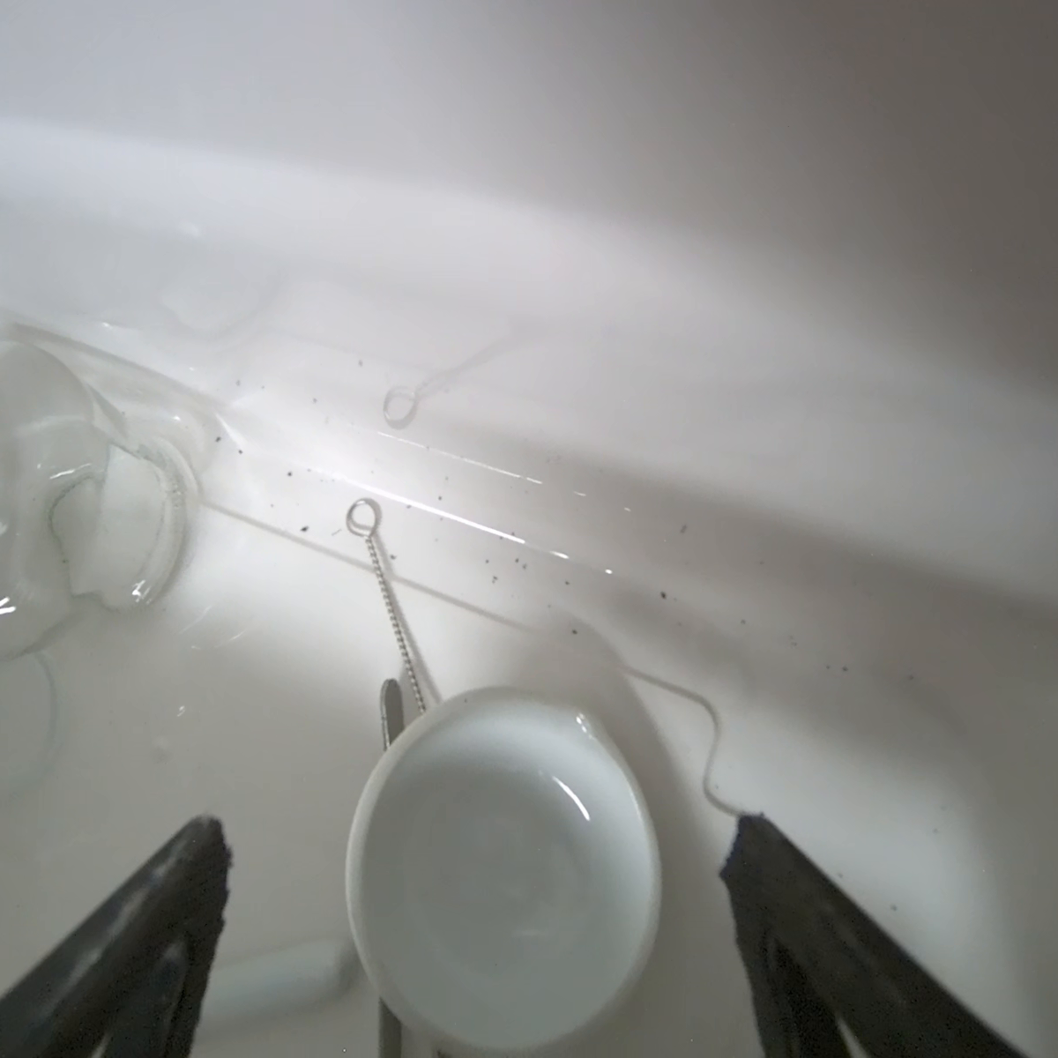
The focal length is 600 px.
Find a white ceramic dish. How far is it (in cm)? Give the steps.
Position in the image: (555, 887)
Endpoints: (347, 871), (659, 871)
Apparent size = 659 - 347 = 312 px
Real size ≈ 6.7 cm
Distance = focal length * real size / apparent size = 600 * 6.7 / 312 = 12.9 cm
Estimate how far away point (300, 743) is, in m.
0.165
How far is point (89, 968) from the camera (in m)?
0.065
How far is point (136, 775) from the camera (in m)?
0.177
